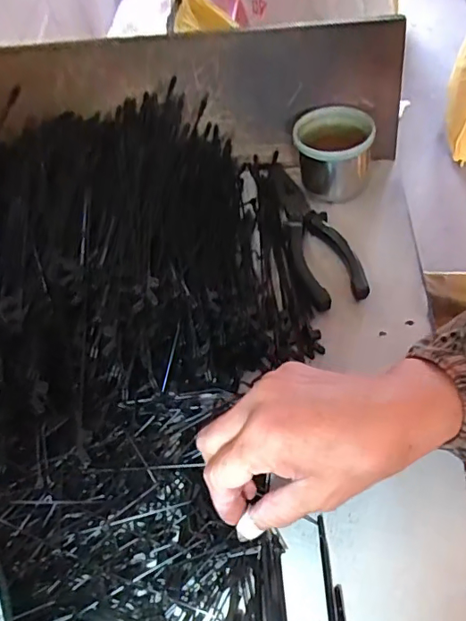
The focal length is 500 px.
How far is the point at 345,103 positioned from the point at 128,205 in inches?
9.03

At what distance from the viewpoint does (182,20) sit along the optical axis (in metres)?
1.12

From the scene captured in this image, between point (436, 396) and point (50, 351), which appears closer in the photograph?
point (436, 396)

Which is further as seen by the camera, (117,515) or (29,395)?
(29,395)

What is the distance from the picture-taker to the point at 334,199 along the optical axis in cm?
48.3

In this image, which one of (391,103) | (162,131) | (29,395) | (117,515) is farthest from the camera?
(391,103)

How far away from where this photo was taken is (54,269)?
39.0 centimetres

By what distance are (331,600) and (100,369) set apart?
21.3 centimetres

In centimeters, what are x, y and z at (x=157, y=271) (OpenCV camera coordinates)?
(-4.9, -2.1, 38.6)

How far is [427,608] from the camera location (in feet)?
0.76

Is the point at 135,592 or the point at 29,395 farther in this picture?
the point at 29,395

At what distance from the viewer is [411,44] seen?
2.30 m

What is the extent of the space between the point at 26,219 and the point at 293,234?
202 millimetres

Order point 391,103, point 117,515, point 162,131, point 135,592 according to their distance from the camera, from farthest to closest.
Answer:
point 391,103, point 162,131, point 117,515, point 135,592

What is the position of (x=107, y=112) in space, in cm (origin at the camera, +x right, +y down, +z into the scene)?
(-10.4, -16.5, 53.9)

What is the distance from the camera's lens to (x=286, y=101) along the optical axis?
499 mm

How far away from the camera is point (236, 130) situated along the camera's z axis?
1.741 ft

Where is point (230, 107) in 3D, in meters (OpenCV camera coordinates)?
(0.006, -0.172, 0.516)

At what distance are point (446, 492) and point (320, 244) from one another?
25.0 cm

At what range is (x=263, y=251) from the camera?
457 millimetres

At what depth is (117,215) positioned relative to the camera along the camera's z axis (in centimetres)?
40.9

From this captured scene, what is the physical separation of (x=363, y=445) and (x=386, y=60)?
0.39 meters

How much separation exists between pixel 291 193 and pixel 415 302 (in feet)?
0.54
